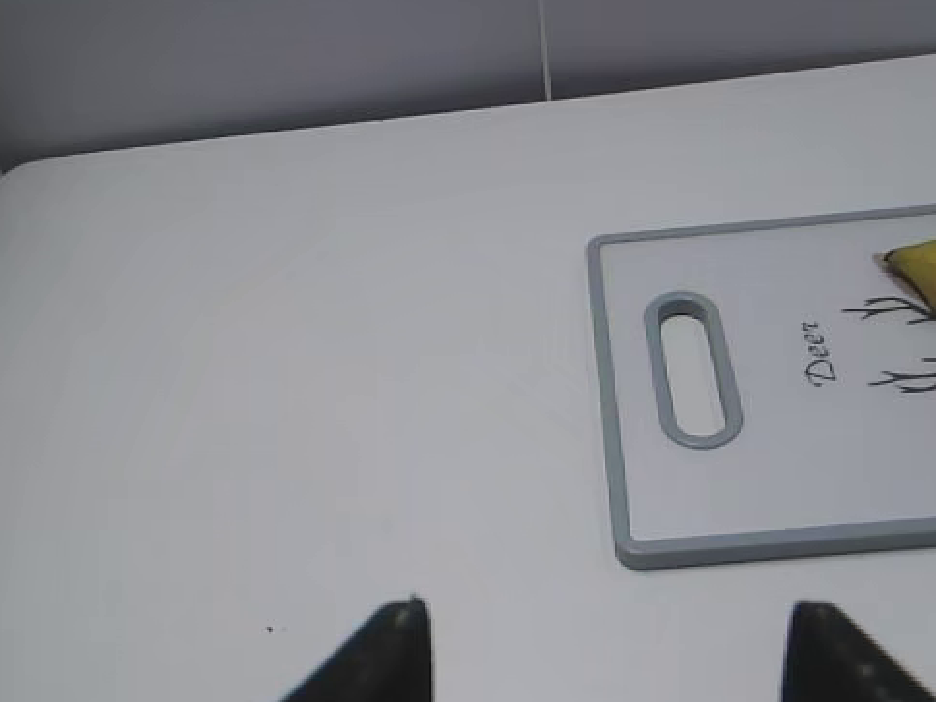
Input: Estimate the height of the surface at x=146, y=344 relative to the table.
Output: Roughly 0.0 inches
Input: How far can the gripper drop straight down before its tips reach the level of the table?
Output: Roughly 9.4 inches
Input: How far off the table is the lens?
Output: Roughly 13.7 inches
